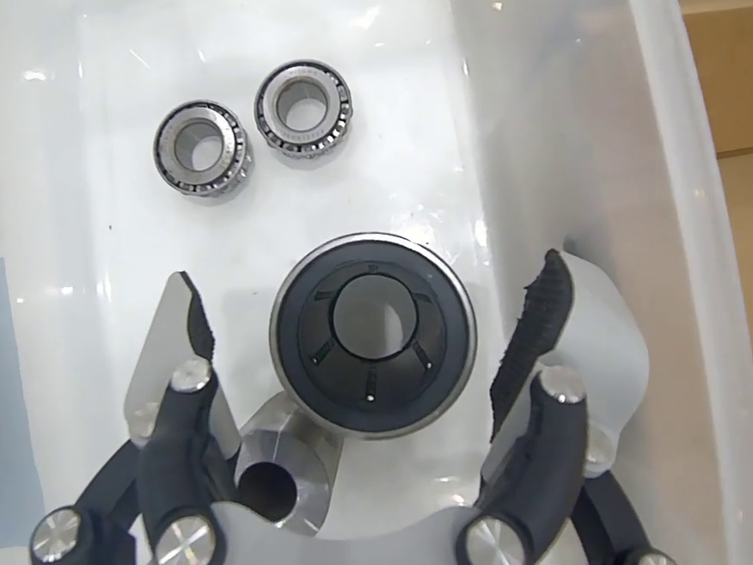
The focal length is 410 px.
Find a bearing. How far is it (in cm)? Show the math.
Position in the image: (306, 83)
Opposite edges: (255, 108), (352, 108)
Span in pixels = 352 - 255 = 97 px
Physical span: about 3.8 cm
Distance = focal length * physical span / span in pixels = 410 * 3.8 / 97 = 16.1 cm
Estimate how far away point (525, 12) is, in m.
0.12
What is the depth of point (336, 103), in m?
0.16
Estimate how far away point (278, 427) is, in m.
0.13
